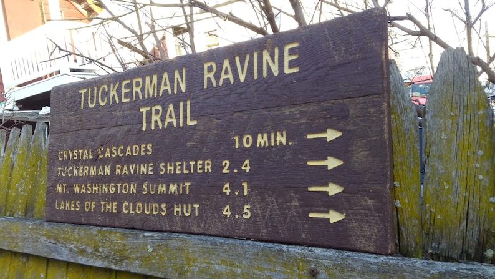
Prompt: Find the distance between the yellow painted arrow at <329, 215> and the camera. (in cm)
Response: 112.3

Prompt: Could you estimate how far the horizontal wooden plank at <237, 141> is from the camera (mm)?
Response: 1259

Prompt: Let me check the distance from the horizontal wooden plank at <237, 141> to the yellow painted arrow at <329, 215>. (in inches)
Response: 11.9

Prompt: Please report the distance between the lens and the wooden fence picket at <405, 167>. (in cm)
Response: 112.8

